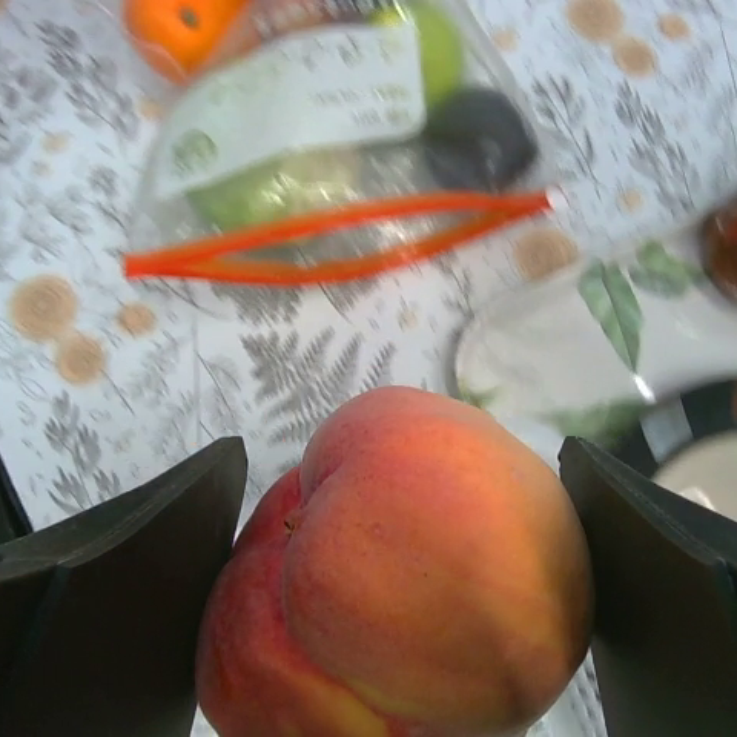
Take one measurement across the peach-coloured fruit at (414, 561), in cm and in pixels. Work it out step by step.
True size ≈ 6.7 cm
Edges: (229, 561), (588, 561)
Size in pixels = 588 - 229 = 359 px
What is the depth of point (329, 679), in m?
0.10
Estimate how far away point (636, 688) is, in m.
0.10
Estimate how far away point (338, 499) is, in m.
0.10
